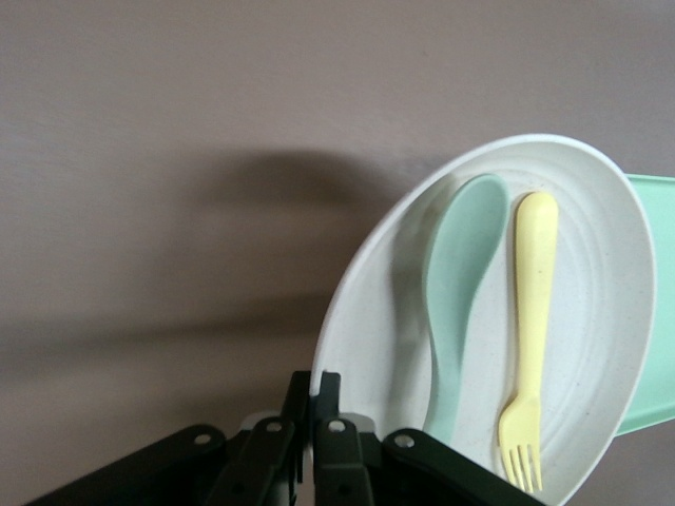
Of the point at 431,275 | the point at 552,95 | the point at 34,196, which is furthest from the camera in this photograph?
the point at 552,95

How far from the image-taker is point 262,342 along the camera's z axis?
0.26m

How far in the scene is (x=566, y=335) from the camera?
0.21m

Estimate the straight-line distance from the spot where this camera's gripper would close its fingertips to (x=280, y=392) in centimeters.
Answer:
11.1

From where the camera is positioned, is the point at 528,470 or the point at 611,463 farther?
the point at 611,463

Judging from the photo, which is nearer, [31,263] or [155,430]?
[31,263]

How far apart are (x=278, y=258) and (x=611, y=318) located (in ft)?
0.61

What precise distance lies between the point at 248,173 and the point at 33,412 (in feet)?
0.56

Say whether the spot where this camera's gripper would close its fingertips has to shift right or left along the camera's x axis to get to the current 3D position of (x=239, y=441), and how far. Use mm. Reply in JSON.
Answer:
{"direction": "left", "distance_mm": 19}

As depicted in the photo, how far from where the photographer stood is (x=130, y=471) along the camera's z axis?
9.9 cm

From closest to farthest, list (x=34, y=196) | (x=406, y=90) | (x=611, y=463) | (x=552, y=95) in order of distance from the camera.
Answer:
1. (x=34, y=196)
2. (x=406, y=90)
3. (x=552, y=95)
4. (x=611, y=463)

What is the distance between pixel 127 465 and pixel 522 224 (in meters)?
0.17

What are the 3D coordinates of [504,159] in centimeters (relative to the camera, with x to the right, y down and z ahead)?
(6.4, -3.8, 15.9)

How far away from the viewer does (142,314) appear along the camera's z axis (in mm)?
225

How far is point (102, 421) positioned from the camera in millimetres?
227

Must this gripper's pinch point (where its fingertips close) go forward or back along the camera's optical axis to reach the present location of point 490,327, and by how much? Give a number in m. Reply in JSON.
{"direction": "forward", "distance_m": 0.025}

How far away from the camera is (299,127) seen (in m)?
0.24

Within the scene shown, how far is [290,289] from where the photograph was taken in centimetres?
25.7

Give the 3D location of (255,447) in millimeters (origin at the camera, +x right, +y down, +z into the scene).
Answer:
(-23, 51, 110)

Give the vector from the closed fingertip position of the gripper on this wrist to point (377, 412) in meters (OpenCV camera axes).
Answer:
(0.025, 0.002, 0.004)

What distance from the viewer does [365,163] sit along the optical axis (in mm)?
260

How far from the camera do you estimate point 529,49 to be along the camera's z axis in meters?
0.29

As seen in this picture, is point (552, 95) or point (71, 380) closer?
point (71, 380)

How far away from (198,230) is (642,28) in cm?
38.4

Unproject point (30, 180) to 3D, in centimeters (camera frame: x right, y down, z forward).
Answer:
(-14.8, -3.7, 19.3)

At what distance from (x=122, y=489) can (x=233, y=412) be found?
17.2 centimetres

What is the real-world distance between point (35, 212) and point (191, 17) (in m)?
0.12
